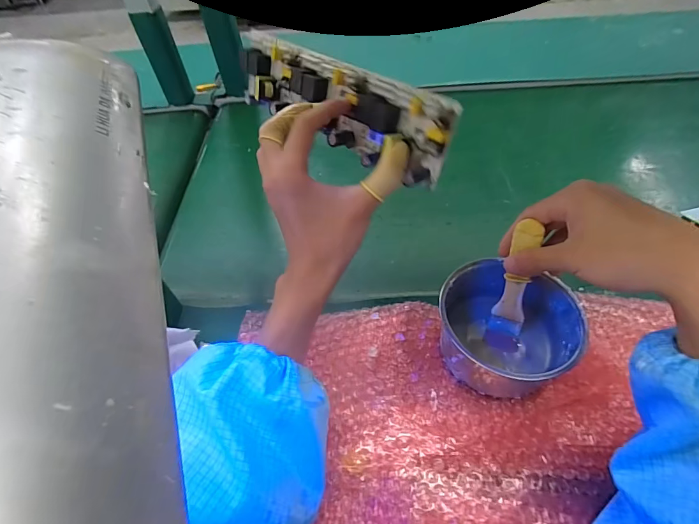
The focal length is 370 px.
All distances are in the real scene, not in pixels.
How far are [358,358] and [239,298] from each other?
186 millimetres

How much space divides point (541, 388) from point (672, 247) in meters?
0.194

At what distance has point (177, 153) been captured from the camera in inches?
26.24

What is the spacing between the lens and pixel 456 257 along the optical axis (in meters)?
0.488

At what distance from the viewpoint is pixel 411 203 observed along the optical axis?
543mm

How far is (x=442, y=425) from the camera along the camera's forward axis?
0.328 metres

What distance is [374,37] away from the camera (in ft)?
3.048

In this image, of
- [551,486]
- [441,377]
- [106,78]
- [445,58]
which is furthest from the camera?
[445,58]

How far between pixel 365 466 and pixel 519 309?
193mm

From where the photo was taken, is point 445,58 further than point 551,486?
Yes

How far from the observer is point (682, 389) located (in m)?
0.201

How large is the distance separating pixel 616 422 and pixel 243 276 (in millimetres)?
424

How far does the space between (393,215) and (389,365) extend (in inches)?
9.58

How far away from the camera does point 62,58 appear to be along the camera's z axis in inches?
6.96

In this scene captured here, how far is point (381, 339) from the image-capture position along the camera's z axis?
0.369 meters

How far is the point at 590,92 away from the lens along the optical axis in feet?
2.516

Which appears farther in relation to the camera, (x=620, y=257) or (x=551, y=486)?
(x=551, y=486)

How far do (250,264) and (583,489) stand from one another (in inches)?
16.81

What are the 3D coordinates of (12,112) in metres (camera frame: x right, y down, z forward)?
(-0.125, -0.056, 0.139)

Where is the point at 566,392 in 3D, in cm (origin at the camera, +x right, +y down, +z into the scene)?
(20.4, 12.3, 35.3)

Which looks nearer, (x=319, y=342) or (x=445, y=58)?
(x=319, y=342)

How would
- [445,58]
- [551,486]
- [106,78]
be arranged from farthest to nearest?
[445,58] > [551,486] > [106,78]

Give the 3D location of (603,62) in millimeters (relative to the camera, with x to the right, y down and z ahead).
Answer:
(566, -445, 836)
